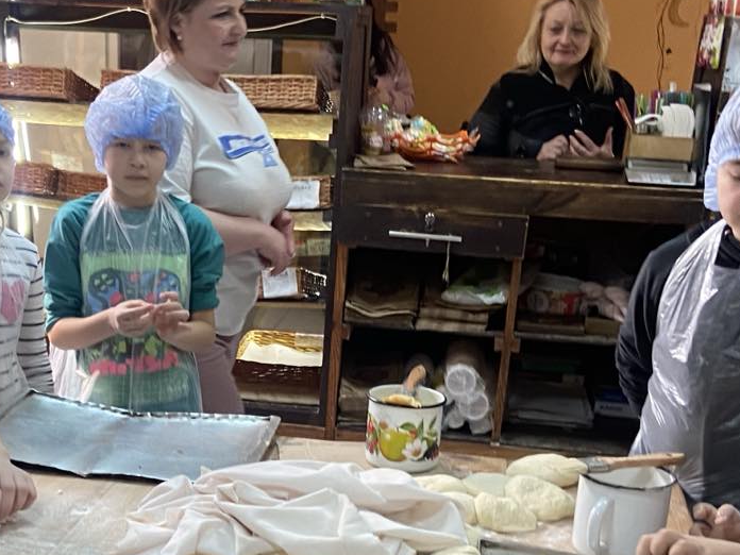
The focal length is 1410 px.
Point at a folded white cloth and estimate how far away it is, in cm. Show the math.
Pixel: (288, 518)
Edges: (129, 521), (458, 515)
Span in pixels = √((458 − 129)² + (521 − 515)²) = 329 px
Real span ≈ 46.5 cm
Distance from the camera = focal length × real span ÷ span in pixels = 1410 × 46.5 ÷ 329 = 199.3 cm
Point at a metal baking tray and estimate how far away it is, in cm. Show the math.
Pixel: (131, 440)
Edges: (1, 433), (273, 440)
Span in pixels = √((273 − 1)² + (440 − 433)²) = 272 px
Real span ≈ 47.0 cm
Distance from the camera = focal length × real span ÷ span in pixels = 1410 × 47.0 ÷ 272 = 243.6 cm
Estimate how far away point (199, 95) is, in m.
3.267
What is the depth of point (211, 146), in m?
3.281
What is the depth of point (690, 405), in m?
2.592
